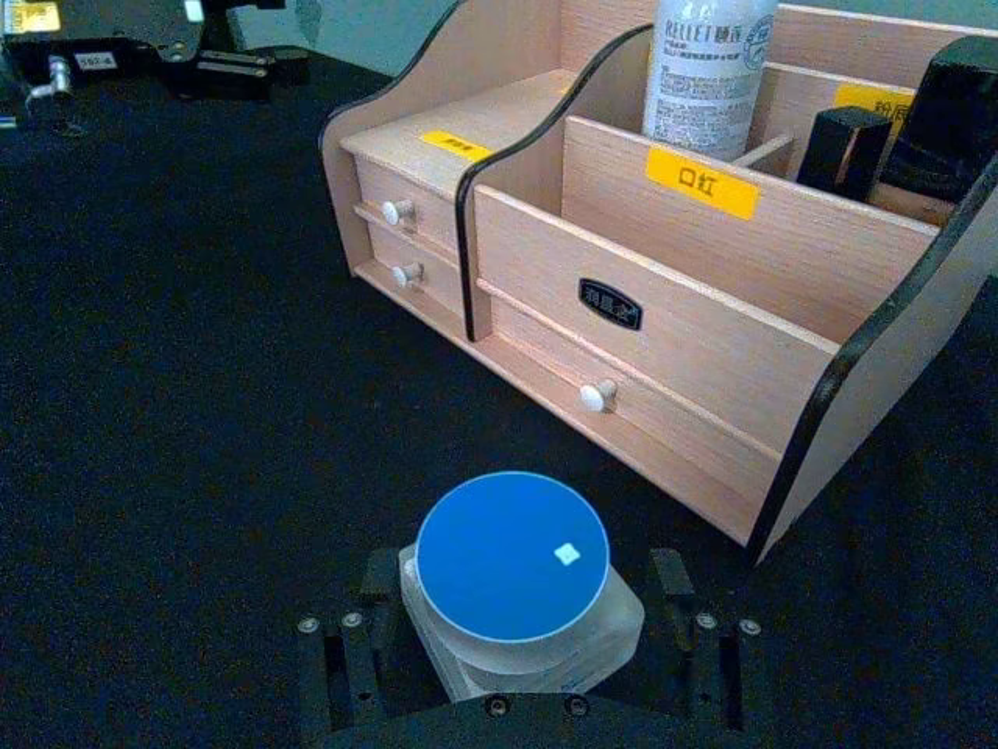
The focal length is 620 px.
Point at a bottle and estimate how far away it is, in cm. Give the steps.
Location: (711, 42)
Opposite edges: (650, 61), (759, 82)
Size in pixels = √((759 - 650)² + (82 - 61)²) = 111 px
True size ≈ 4.3 cm
Depth = focal length · true size / size in pixels = 620 · 4.3 / 111 = 24.0 cm
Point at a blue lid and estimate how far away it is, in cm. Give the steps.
Location: (510, 546)
Opposite edges: (417, 557), (608, 557)
Size in pixels = 608 - 417 = 191 px
True size ≈ 5.3 cm
Depth = focal length · true size / size in pixels = 620 · 5.3 / 191 = 17.2 cm
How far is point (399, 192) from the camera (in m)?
0.315
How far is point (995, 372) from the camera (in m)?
0.291
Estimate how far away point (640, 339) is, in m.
0.230
